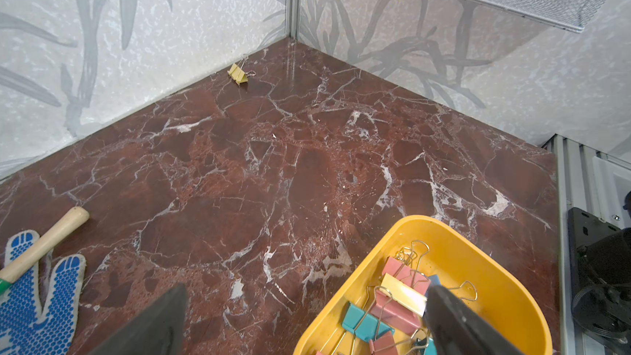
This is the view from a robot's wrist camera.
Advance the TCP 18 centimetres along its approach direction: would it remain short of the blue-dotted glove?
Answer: no
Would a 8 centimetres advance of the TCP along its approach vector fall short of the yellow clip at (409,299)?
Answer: yes
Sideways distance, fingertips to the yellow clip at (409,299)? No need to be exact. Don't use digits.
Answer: right by twelve centimetres
